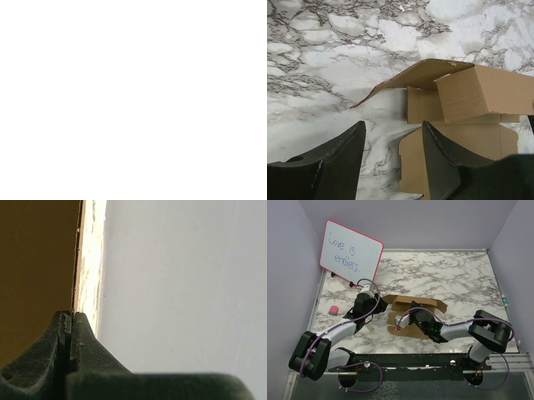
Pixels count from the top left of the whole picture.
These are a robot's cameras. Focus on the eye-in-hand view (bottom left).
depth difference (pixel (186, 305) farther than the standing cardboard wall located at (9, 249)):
47 centimetres
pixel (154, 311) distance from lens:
67 centimetres
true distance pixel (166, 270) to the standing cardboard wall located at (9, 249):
48 centimetres
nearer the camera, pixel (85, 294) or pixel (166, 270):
pixel (85, 294)
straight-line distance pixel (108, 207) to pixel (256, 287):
32 centimetres
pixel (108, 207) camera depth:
61 centimetres
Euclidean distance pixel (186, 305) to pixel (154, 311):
7 centimetres
